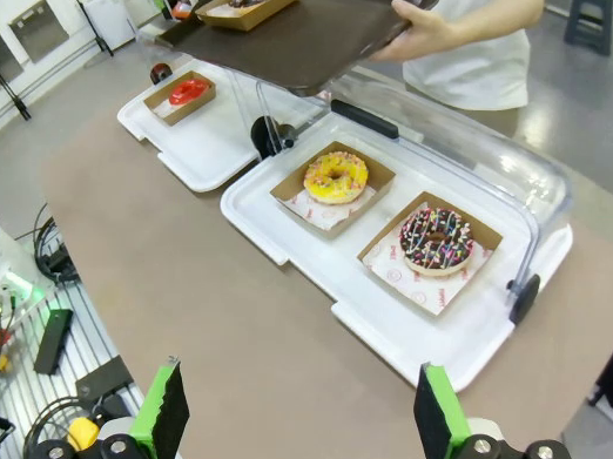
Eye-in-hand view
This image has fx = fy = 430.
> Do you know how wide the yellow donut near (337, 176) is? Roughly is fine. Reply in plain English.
9 cm, roughly.
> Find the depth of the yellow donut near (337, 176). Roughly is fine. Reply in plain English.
That's 62 cm.
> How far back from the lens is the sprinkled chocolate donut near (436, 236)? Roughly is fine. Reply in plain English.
50 cm from the camera.
